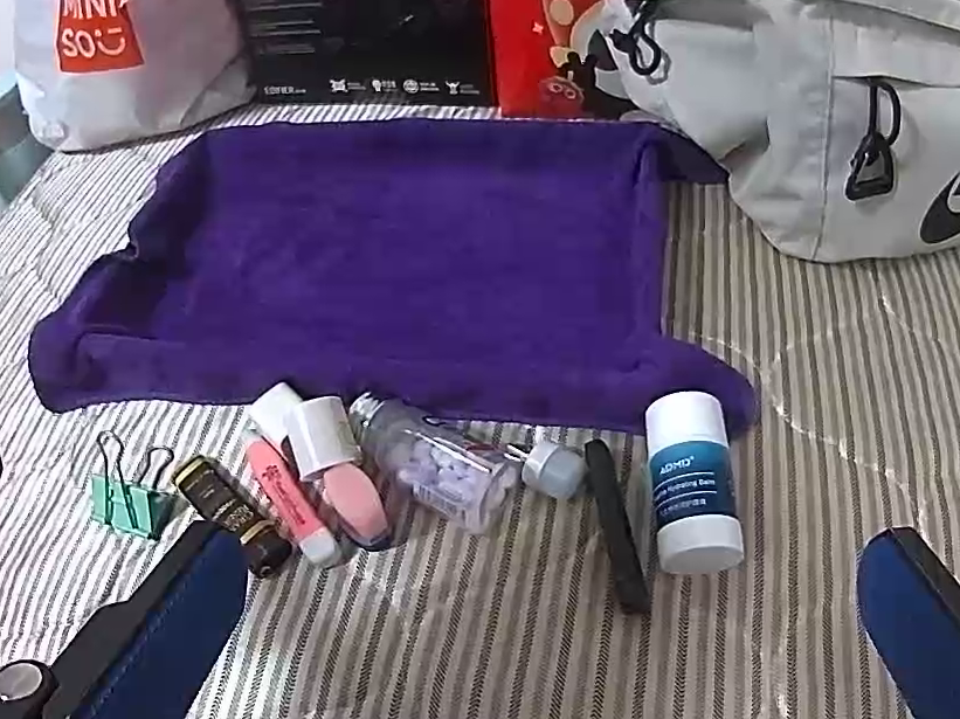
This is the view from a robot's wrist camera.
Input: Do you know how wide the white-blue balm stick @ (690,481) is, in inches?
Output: about 1.4 inches
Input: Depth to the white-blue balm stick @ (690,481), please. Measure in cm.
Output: about 29.1 centimeters
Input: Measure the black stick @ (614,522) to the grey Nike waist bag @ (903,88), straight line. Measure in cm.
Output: about 26.9 centimeters
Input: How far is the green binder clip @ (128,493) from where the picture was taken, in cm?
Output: about 30.9 centimeters
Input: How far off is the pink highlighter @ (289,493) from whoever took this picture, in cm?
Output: about 31.5 centimeters
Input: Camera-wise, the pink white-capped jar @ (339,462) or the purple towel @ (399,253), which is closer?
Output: the pink white-capped jar
